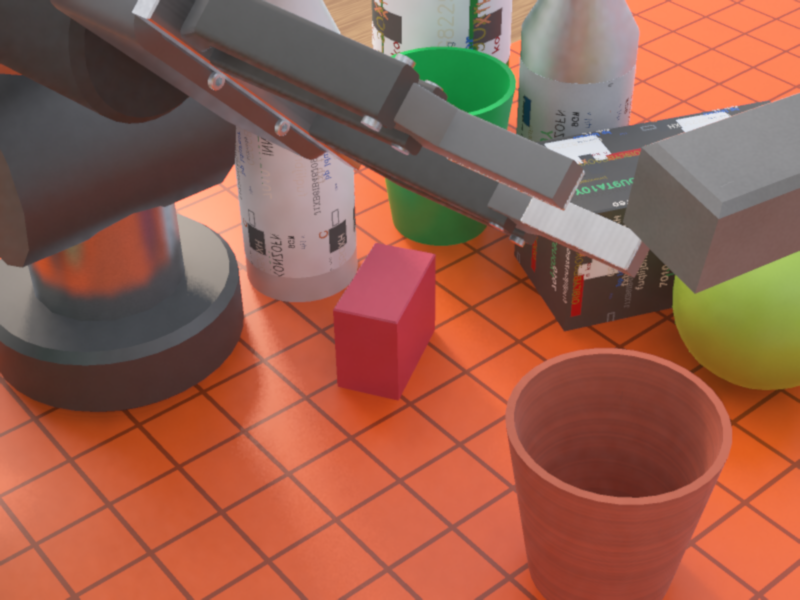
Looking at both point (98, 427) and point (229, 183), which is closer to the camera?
point (98, 427)

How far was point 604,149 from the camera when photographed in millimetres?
602

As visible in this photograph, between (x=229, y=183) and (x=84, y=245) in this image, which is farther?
(x=229, y=183)

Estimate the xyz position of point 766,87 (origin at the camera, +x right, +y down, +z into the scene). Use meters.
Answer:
(0.225, -0.131, 0.782)

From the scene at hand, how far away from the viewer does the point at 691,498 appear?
16.52 inches

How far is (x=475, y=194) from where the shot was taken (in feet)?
1.12

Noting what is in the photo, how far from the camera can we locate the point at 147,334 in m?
0.55

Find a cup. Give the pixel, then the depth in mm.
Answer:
(613,451), 492 mm

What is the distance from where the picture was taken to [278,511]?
514 millimetres

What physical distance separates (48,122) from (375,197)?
0.793ft

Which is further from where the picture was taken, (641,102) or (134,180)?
(641,102)

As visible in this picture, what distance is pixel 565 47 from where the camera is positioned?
0.60 metres

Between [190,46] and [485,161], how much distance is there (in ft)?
0.28

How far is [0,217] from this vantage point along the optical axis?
510 mm

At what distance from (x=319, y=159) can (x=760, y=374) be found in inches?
8.44

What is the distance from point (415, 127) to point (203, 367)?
0.31 metres

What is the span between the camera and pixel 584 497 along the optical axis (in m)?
0.41

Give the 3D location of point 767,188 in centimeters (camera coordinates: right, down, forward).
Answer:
(7.4, -2.2, 25.5)
